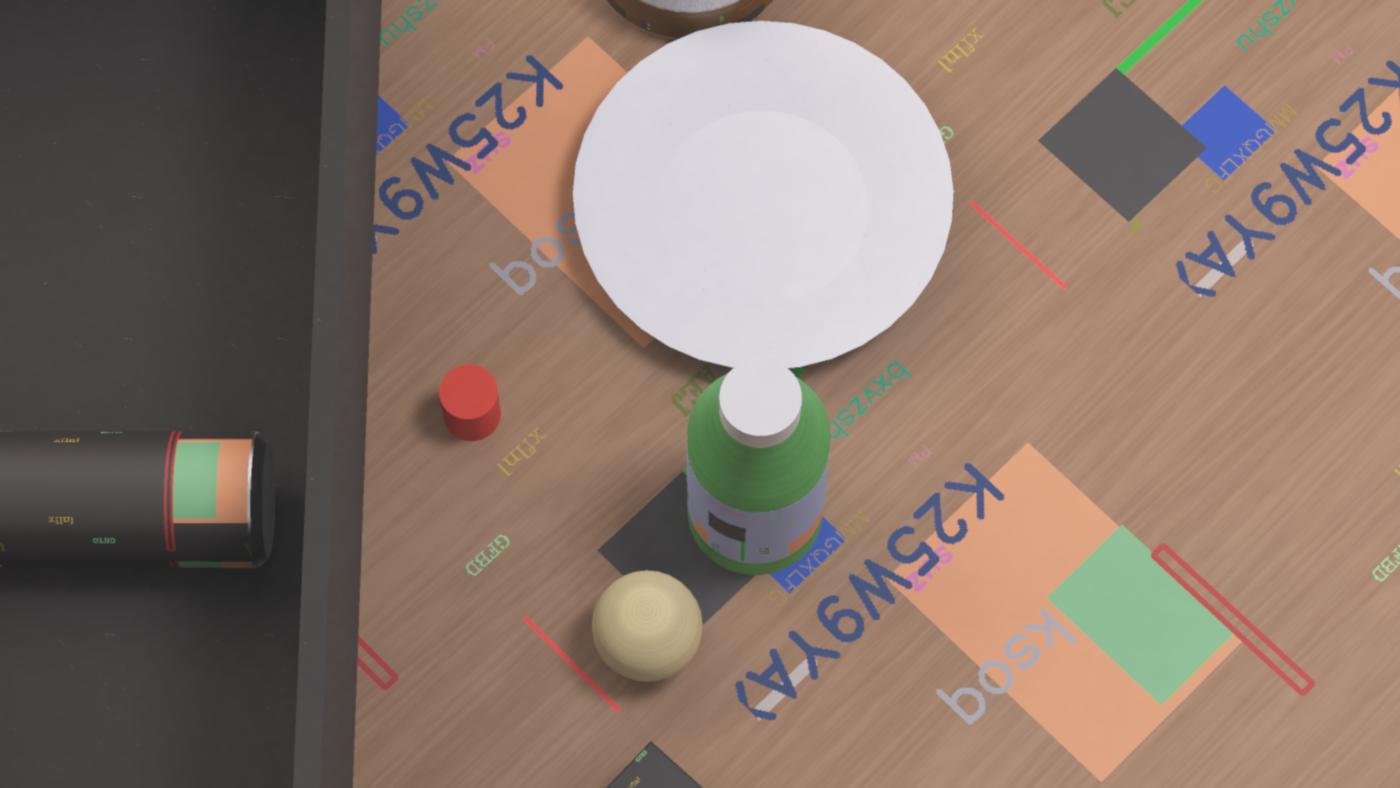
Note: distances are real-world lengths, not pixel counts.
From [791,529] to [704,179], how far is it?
174 mm

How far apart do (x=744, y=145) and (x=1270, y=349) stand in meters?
0.23

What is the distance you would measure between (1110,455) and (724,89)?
0.22 meters

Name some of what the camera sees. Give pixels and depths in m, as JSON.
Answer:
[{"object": "cap", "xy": [470, 402], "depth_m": 1.448}, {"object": "ball", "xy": [647, 626], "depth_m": 1.400}]

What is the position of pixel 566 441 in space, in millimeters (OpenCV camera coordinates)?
(-53, 19, 1470)

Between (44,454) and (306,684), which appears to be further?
(44,454)

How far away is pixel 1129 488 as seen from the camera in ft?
4.80

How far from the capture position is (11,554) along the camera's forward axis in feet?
4.64

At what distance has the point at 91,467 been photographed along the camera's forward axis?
1.41 m

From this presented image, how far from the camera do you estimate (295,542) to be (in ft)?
4.76

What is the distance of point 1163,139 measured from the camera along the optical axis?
151.8 cm

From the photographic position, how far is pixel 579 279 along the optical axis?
149.5 cm

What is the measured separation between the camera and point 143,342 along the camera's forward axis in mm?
1482

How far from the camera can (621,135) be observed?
150.2 centimetres

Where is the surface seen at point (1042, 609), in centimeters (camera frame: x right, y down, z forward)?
(13.5, 8.5, 144.6)

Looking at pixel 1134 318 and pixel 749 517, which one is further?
pixel 1134 318

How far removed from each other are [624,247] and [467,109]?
0.10 m

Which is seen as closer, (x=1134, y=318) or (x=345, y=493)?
(x=345, y=493)
